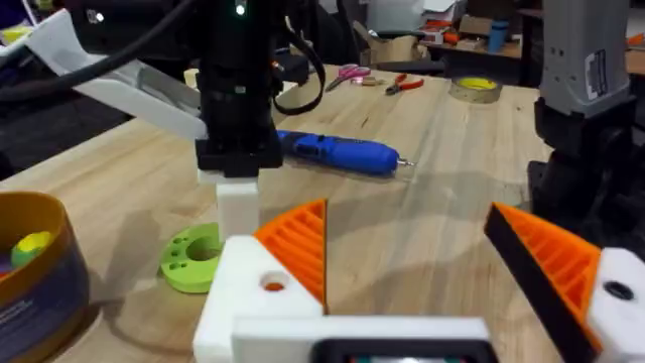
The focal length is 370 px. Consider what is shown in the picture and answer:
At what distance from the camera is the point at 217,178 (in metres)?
0.297

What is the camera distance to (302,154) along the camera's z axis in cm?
55.5

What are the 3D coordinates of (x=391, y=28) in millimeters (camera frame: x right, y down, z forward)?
(405, -883, 2071)

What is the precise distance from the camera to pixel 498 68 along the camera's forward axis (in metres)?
1.893

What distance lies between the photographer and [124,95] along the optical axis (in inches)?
10.00

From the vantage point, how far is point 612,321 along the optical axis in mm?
153

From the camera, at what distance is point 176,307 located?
0.345 metres

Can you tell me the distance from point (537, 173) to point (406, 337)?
507mm

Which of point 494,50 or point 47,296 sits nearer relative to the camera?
point 47,296

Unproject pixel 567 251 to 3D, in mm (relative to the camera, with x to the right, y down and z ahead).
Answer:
(113, 30, 167)

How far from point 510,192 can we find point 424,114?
27.4 cm

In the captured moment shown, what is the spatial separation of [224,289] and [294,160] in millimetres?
449

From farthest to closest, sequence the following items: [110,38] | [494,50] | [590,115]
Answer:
[494,50] → [590,115] → [110,38]

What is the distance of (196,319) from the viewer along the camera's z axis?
333mm

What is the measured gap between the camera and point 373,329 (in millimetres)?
105

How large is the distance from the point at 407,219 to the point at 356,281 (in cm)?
12.2

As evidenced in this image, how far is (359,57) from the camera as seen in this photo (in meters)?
1.456

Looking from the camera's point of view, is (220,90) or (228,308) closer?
(228,308)

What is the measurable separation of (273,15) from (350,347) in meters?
0.214

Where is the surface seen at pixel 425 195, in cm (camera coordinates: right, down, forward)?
(14.3, 1.3, 49.4)

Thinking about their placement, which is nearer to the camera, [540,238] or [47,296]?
[540,238]

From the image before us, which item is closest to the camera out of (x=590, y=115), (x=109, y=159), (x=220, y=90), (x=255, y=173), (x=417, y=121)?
(x=220, y=90)

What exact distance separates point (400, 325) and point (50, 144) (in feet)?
10.254
